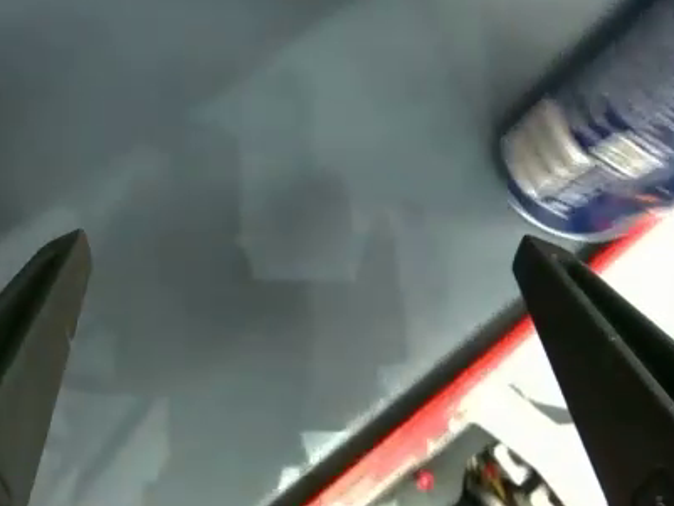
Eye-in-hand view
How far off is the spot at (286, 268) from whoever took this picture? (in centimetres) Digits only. 21.2
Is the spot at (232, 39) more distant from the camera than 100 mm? yes
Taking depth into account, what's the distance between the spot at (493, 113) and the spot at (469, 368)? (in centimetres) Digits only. 10.5
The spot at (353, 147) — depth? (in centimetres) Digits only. 22.7
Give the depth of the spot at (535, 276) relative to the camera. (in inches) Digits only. 5.1
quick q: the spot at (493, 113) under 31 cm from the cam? yes
